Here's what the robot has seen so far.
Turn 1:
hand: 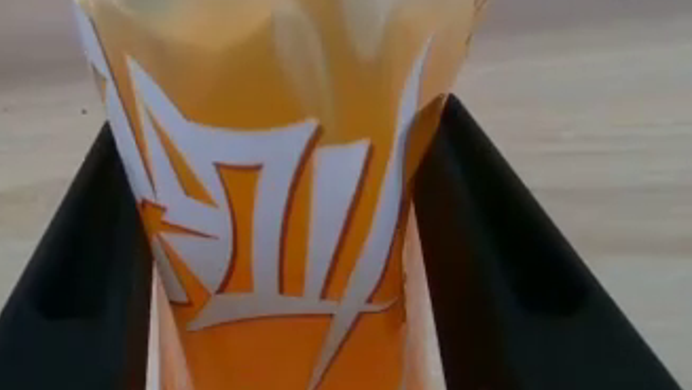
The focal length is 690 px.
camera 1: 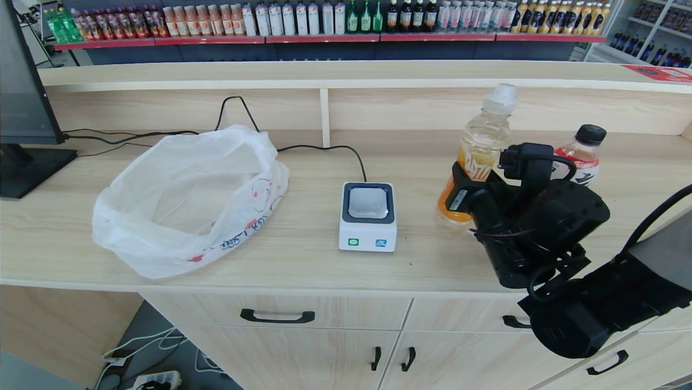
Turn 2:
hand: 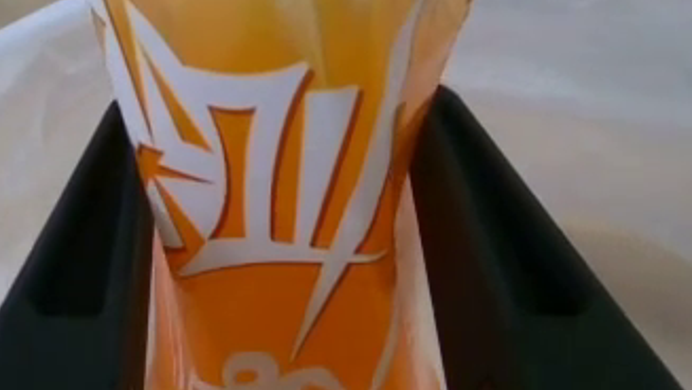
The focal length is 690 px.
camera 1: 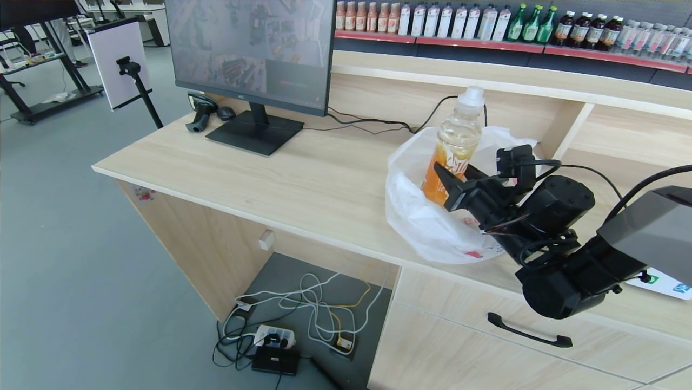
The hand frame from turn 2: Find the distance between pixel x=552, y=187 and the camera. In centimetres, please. 21.0 cm.
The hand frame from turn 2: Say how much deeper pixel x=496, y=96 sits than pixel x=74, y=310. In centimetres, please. 11.9 cm.
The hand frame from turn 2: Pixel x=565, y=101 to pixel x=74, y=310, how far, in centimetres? 15.2 cm.
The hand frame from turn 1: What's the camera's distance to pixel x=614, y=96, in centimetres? 31.2 cm.
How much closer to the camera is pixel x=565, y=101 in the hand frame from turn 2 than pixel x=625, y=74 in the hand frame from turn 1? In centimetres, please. 12.6 cm.
